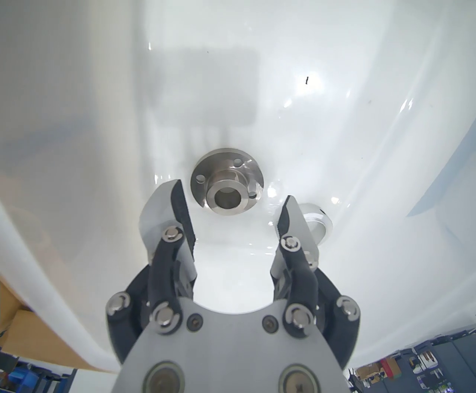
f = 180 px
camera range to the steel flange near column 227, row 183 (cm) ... 12
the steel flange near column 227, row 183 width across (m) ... 0.05
